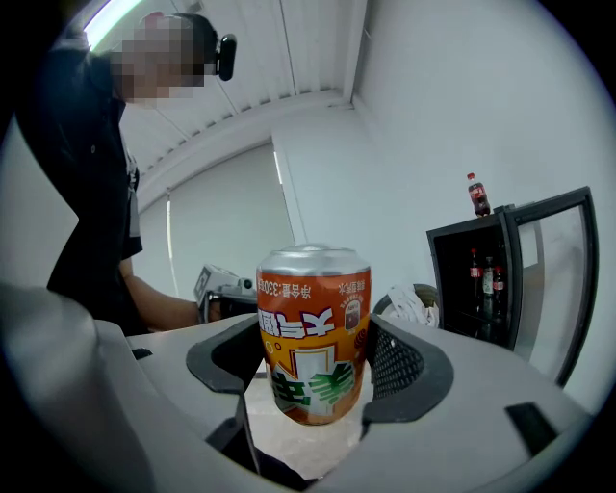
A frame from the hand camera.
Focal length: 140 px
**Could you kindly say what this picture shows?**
It shows a wide-angle view of a gripper holding a drink can, with a person on the left and an open fridge of bottles on the right.

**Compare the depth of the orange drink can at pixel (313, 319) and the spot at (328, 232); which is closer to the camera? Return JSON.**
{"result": "orange drink can at pixel (313, 319)"}

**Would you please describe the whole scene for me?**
A gripper is holding an upside-down orange drink can in a room with pale walls. A person in dark clothing with a blurred face stands on the left, and on the right there is a small black fridge with its door open, with bottles inside and another bottle on top.

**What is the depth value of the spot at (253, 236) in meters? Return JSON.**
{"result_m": 1.46}

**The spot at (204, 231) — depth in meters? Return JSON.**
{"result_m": 1.55}

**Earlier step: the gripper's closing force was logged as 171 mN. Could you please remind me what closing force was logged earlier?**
It was 171 mN.

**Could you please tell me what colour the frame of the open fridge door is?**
The frame of the open fridge door is black.

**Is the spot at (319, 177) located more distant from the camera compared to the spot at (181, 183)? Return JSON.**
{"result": false}

